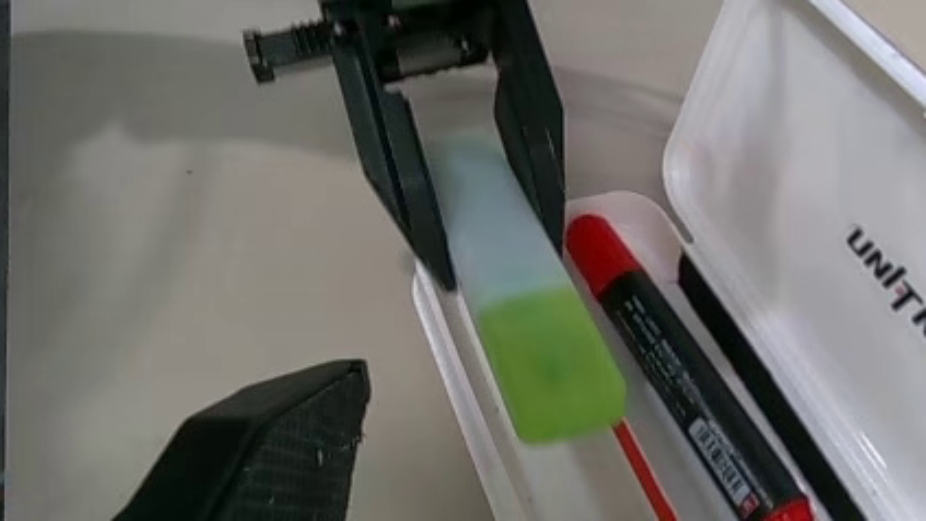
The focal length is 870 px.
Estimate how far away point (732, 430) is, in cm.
23.5
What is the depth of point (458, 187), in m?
0.236
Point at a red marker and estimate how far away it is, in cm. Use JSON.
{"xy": [686, 381], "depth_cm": 24.5}
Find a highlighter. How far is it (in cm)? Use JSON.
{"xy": [522, 298], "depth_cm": 20.7}
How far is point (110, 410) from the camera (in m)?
0.242
